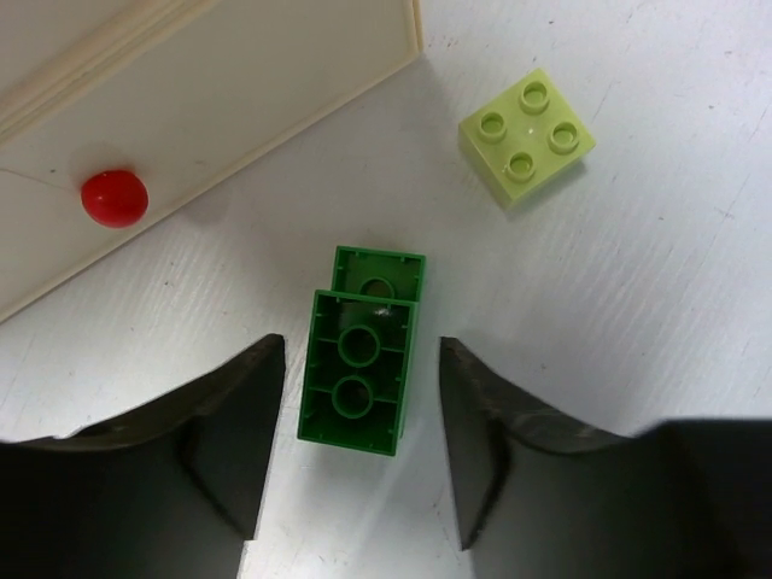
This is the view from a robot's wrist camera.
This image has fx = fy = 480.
### In the camera image, which one lacks the other on its right side: the red knob or the dark green lego located at (358, 368)?
the dark green lego

### Split the photo with one vertical cut so the red knob and the dark green lego located at (358, 368) land in different parts: is the red knob in the left or right part?
left

### Of the two sideways gaps around the lime-yellow lego located at (527, 135), is the gap to the left border the larger one?
yes

